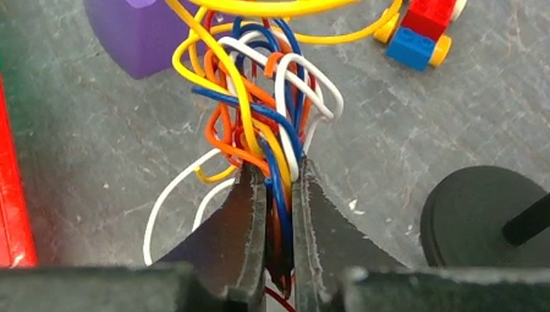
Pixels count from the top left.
The spot at pixel (x=260, y=113) sits 12 cm from the camera.
The spot at pixel (x=520, y=301) sits 3 cm from the camera.
The spot at pixel (x=256, y=253) sits 8 cm from the camera.
The spot at pixel (x=467, y=203) sits 37 cm from the camera.
The spot at pixel (x=521, y=75) sits 46 cm from the camera.
